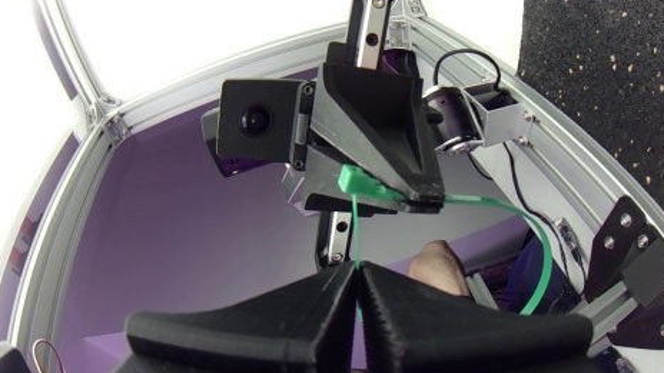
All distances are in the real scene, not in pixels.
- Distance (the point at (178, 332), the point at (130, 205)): 263.5 cm
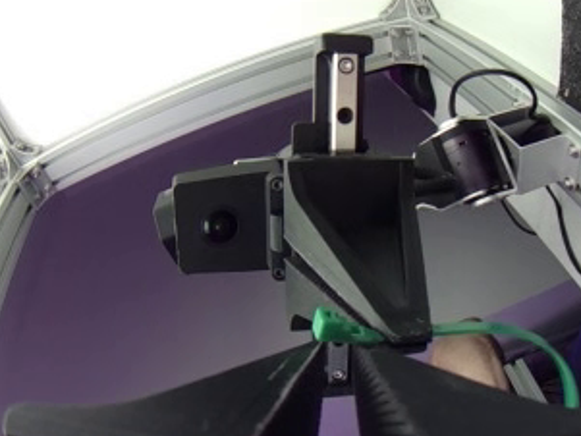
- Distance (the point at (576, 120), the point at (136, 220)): 242.5 cm
